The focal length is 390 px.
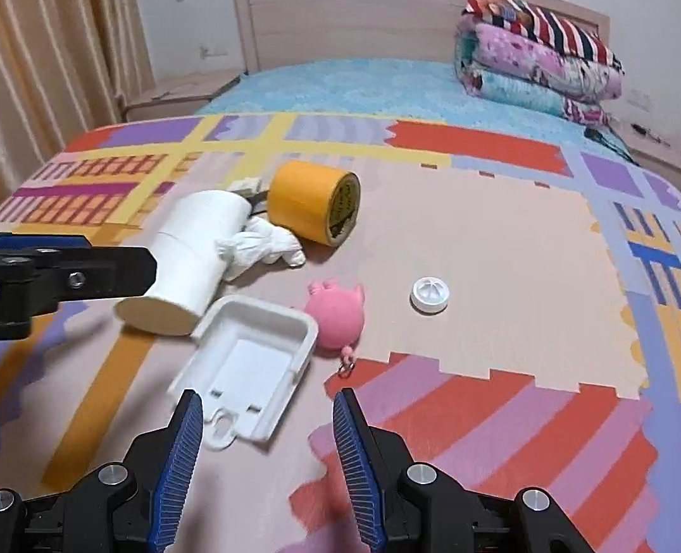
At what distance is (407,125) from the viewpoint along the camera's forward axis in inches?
14.75

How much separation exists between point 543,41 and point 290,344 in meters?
1.493

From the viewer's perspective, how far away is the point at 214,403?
0.168m

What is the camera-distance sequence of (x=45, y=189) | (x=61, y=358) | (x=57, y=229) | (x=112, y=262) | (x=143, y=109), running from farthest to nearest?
(x=143, y=109) > (x=45, y=189) > (x=57, y=229) > (x=61, y=358) > (x=112, y=262)

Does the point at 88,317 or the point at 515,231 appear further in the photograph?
the point at 515,231

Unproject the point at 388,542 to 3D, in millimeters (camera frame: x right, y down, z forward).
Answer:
(11, 50, 61)

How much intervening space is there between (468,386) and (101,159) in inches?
16.82

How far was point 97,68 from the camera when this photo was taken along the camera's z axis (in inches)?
52.94

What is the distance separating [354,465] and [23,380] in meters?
0.211

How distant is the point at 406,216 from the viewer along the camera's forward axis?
266mm

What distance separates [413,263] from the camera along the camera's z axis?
0.234 metres

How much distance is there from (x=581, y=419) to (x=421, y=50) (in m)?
1.870

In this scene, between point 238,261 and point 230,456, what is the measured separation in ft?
0.346

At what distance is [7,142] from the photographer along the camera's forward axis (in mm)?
992

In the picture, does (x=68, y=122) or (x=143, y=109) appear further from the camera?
(x=143, y=109)

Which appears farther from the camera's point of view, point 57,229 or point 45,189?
point 45,189

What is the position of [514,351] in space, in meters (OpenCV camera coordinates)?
(0.092, 0.037, 0.188)

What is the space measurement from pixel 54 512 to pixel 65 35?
6.199 feet

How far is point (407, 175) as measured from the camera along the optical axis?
30.4cm

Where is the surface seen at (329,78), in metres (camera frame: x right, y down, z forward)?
(-0.017, -0.816, 1.454)

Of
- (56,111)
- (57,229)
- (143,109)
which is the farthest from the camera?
(143,109)

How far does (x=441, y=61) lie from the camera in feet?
5.343

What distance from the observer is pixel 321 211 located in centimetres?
21.2
